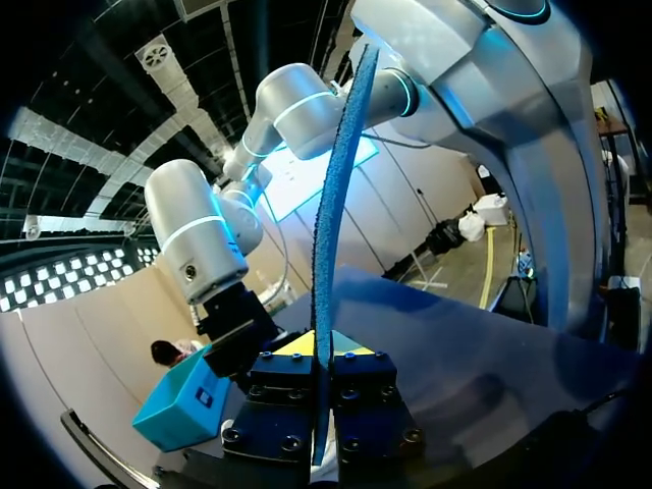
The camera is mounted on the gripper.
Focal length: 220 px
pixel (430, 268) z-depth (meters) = 1.990
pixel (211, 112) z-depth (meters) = 3.528
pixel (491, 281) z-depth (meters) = 1.218
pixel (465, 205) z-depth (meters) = 2.288
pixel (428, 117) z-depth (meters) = 0.374
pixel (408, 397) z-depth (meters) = 0.247
